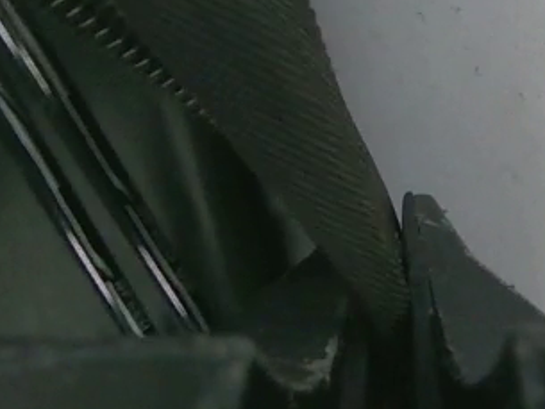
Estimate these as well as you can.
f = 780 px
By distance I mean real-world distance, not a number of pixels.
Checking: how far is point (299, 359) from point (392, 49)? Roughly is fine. Around 14 centimeters.
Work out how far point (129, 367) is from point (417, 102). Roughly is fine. Around 17 centimeters.
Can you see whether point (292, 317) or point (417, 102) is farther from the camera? Point (417, 102).
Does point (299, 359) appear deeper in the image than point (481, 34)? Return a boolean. False
